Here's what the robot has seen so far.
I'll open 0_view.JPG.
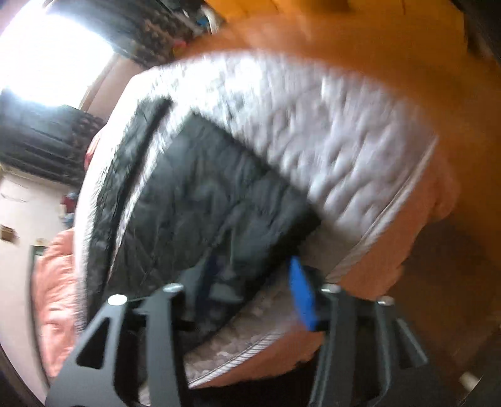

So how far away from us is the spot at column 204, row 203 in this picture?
16.9cm

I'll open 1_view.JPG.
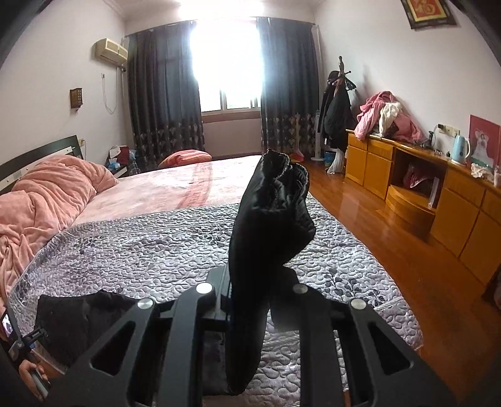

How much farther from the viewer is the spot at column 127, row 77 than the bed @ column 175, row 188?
113.0cm

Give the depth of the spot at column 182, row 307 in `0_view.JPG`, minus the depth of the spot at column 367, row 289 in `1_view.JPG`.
-31.5cm

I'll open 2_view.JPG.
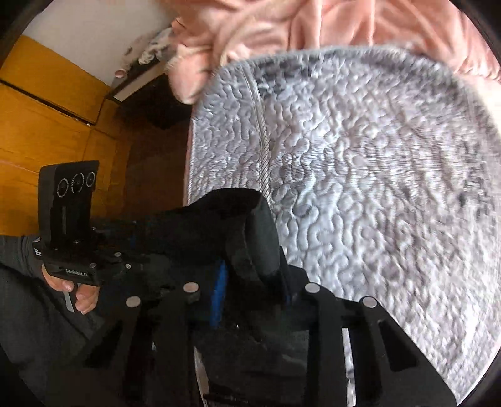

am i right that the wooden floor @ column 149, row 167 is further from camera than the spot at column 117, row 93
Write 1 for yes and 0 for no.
1

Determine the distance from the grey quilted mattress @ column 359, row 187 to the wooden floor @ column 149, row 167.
117.1cm

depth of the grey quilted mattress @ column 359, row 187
23.2cm

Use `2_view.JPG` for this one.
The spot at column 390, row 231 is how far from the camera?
21.0cm

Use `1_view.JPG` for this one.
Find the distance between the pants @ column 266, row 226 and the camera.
7.3cm

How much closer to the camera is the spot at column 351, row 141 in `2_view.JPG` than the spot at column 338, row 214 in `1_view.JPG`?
134.2cm

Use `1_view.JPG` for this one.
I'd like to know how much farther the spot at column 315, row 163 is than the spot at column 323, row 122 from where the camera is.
74.7cm

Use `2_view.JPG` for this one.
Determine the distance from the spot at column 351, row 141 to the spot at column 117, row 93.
98.2cm

